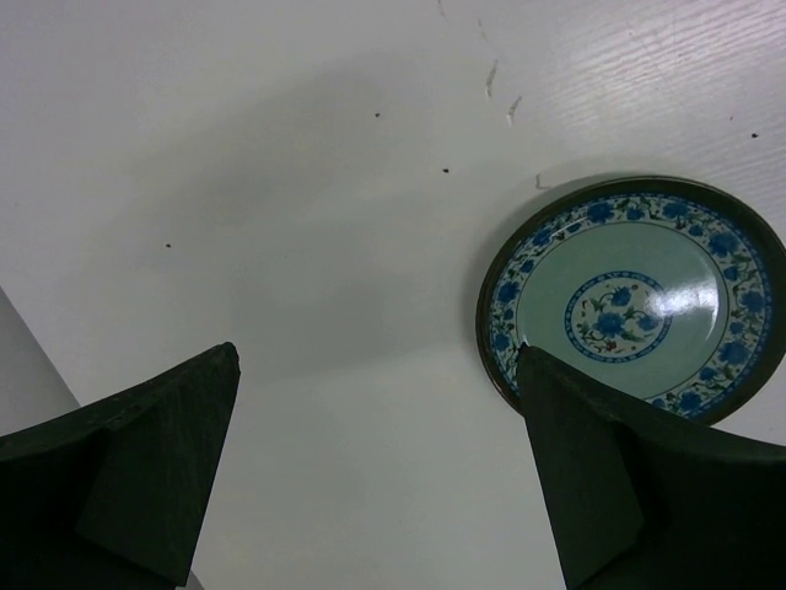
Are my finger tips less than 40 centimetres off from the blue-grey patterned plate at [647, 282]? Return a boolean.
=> True
